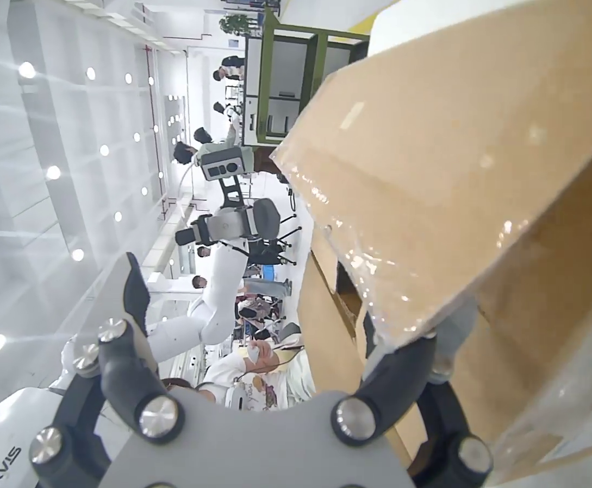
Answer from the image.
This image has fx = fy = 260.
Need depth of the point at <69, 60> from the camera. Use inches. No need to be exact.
Approx. 153 inches.
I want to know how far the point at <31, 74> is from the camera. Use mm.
Approx. 3266 millimeters.
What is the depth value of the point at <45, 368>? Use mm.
Approx. 3583 millimeters.
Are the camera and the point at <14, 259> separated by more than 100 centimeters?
Yes.
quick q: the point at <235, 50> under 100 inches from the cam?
No.
